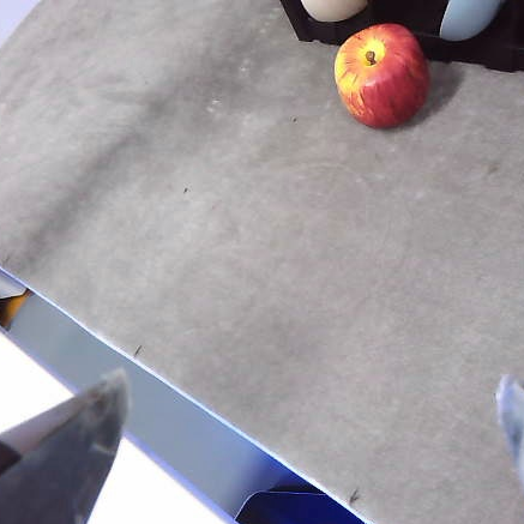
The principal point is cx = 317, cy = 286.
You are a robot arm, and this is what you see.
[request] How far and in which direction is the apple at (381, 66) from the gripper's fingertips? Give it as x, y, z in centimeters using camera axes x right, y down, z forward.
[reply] (4.7, -18.6, 26.3)
